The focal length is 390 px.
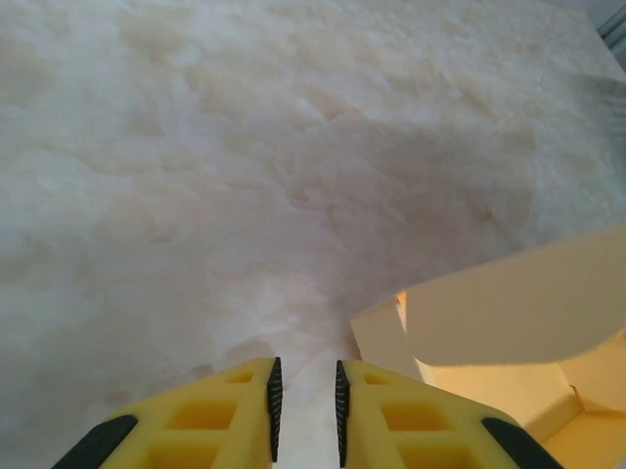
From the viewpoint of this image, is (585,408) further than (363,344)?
Yes

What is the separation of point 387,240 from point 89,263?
16.9 centimetres

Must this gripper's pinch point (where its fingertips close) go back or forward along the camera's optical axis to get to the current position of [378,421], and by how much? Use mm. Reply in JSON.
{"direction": "back", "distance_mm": 31}

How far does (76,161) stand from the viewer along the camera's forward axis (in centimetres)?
19.7

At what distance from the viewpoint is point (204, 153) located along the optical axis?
22.7 centimetres

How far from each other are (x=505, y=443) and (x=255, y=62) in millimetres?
279

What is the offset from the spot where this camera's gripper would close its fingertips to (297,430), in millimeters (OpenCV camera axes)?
(-5, 56, 86)

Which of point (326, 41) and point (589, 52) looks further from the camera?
point (589, 52)

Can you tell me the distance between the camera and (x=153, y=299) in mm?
182

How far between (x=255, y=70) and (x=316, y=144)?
2.77 inches

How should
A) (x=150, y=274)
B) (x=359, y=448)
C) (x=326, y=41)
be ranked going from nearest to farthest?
(x=359, y=448)
(x=150, y=274)
(x=326, y=41)

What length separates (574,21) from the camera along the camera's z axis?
1.792 feet

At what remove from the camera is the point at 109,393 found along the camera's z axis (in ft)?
0.524

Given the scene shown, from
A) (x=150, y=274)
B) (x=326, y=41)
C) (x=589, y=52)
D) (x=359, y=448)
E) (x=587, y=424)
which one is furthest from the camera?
(x=589, y=52)

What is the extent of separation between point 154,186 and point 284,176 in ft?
0.253

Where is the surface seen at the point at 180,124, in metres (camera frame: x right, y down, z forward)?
(-0.076, -0.068, 0.230)

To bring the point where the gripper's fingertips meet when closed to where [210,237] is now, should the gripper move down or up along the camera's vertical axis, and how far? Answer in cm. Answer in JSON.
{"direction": "up", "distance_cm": 3.4}

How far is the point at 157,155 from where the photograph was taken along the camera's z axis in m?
0.216

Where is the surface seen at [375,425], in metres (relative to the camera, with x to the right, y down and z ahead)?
(0.011, 0.030, 0.061)

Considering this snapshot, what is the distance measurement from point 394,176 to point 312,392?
6.31 inches

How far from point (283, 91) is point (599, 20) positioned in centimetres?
61.2

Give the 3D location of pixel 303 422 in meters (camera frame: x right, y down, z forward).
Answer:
(-0.001, 0.088, 0.182)

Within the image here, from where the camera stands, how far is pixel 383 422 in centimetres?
6.2

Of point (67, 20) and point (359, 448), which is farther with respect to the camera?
point (67, 20)

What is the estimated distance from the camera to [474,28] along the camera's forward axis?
424 mm

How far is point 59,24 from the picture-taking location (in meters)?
0.230

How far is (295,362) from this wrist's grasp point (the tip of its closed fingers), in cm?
10.4
